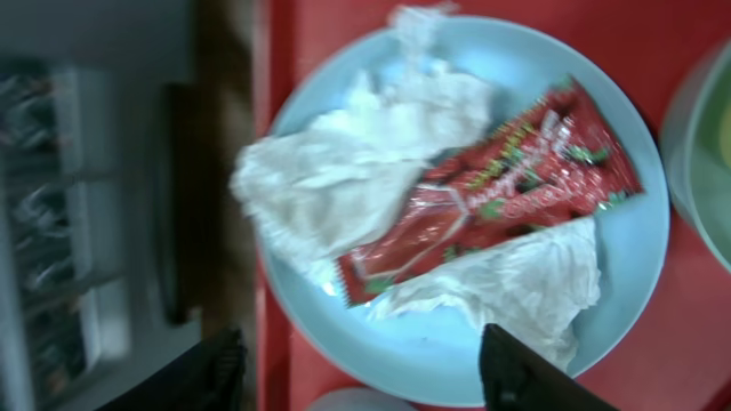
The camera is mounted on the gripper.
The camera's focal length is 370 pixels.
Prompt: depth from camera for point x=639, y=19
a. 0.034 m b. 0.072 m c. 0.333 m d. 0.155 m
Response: d

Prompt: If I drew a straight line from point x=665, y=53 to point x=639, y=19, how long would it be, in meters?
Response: 0.018 m

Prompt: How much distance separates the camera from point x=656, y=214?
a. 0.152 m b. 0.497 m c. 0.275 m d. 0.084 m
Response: a

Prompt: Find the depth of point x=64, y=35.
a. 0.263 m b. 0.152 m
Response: b

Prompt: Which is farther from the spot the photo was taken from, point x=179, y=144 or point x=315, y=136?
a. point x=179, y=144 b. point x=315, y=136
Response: a

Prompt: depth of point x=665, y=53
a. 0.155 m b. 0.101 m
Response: a

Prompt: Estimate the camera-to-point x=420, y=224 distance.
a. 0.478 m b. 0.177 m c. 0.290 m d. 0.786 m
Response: b

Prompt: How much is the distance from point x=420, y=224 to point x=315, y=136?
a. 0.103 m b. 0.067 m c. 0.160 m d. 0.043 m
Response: b

